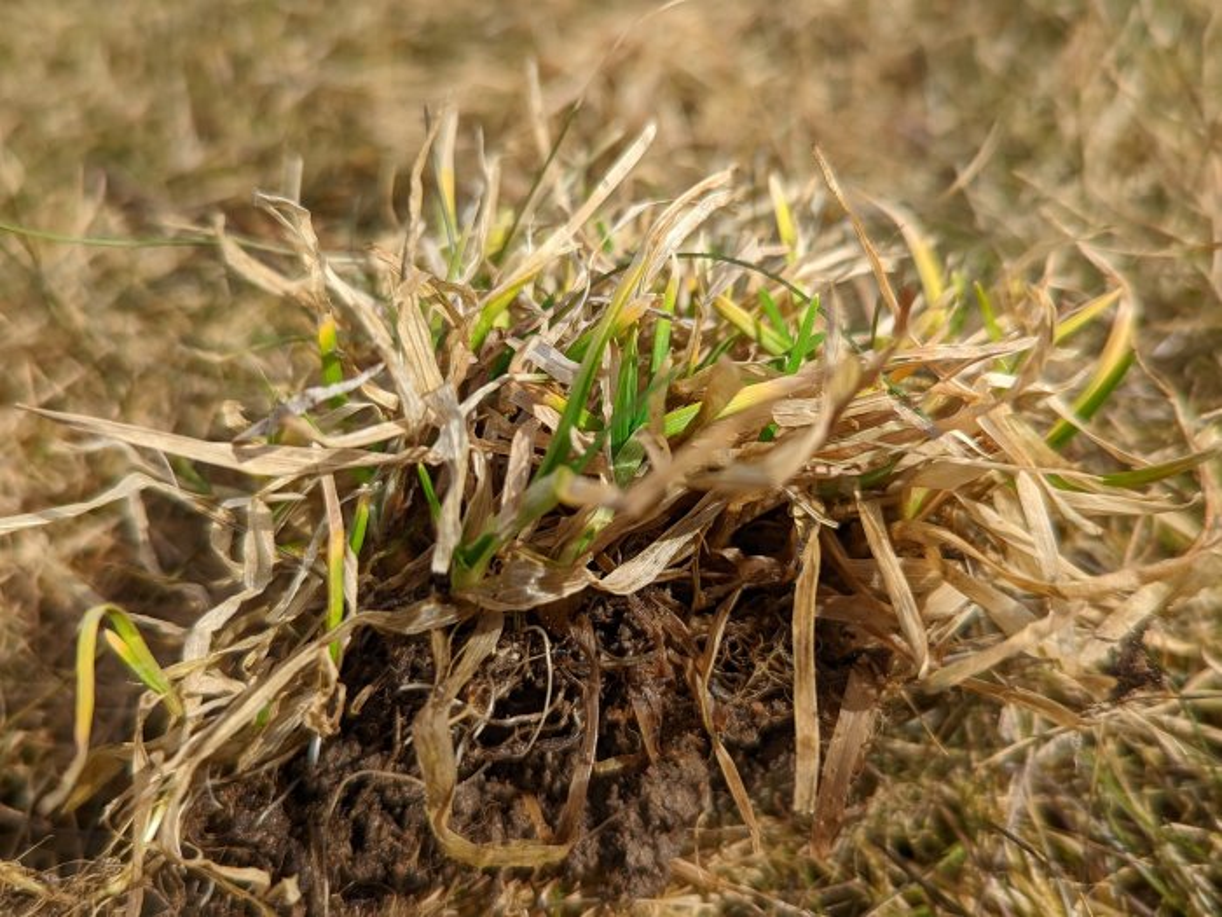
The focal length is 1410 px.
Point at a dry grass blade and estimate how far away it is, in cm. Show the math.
Position in the image: (236, 453)
Edges: (30, 407), (425, 456)
Span in pixels = sqrt((425 - 30)**2 + (456 - 407)**2) = 398 px
True span ~ 4.0 cm
Depth = focal length * true span / span in pixels = 1410 * 4.0 / 398 = 14.2 cm
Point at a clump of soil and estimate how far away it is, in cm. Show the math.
Position in the image: (522, 757)
Edges: (192, 841), (831, 699)
Span in pixels = sqrt((831 - 192)**2 + (841 - 699)**2) = 655 px
True span ~ 6.8 cm
Depth = focal length * true span / span in pixels = 1410 * 6.8 / 655 = 14.6 cm
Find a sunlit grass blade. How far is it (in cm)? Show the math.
Position in the image: (86, 683)
Edges: (51, 811), (130, 619)
Span in pixels = sqrt((130 - 51)**2 + (811 - 619)**2) = 208 px
True span ~ 2.0 cm
Depth = focal length * true span / span in pixels = 1410 * 2.0 / 208 = 13.6 cm
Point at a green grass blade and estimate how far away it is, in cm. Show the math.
Position in the image: (585, 378)
Edges: (543, 477), (638, 266)
Span in pixels = sqrt((638 - 543)**2 + (477 - 266)**2) = 231 px
True span ~ 2.2 cm
Depth = focal length * true span / span in pixels = 1410 * 2.2 / 231 = 13.4 cm
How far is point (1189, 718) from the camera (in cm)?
17.2
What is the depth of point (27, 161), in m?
0.195
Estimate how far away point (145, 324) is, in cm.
19.0
